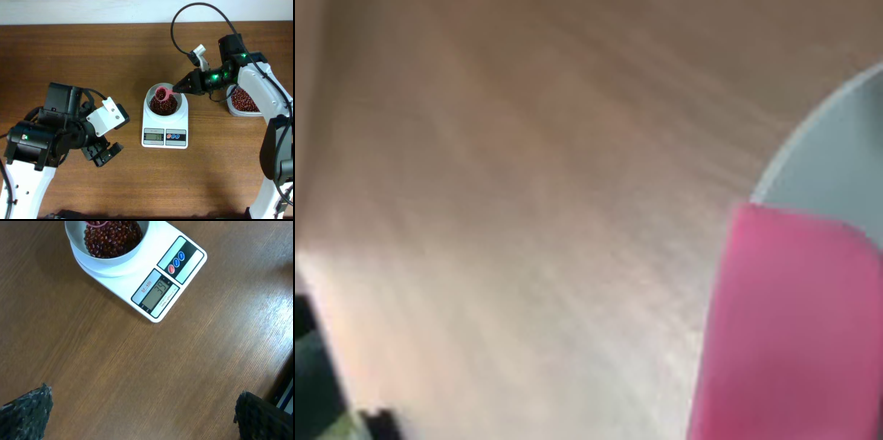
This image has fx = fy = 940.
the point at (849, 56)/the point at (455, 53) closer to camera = The point at (849, 56)
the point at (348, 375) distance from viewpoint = 31 inches
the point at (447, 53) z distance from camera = 24 inches
